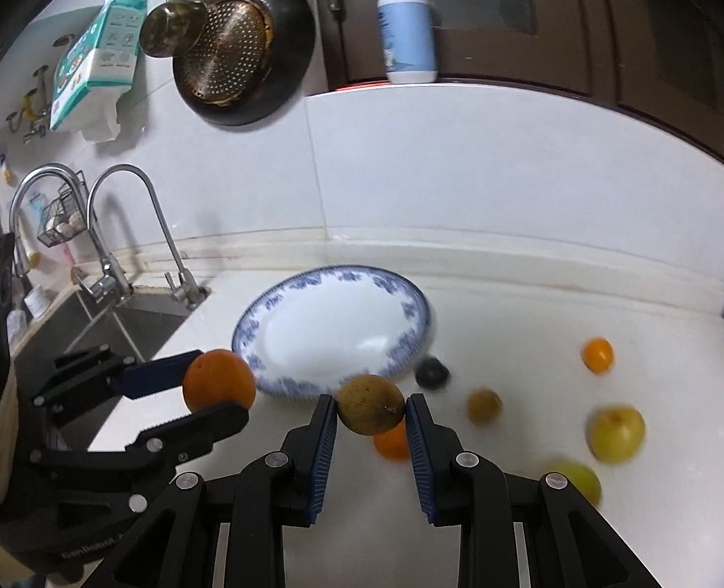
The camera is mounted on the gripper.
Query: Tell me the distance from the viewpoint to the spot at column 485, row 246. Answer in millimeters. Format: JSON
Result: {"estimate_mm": 365}
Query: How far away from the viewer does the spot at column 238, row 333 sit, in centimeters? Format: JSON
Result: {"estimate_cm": 32.9}
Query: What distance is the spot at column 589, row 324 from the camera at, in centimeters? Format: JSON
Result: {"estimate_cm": 28.7}
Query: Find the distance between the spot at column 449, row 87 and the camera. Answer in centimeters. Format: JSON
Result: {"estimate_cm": 26.9}
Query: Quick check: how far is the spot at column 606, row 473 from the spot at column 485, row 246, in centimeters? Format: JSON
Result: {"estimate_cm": 29.8}
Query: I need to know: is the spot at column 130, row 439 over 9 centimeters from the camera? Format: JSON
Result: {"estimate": true}
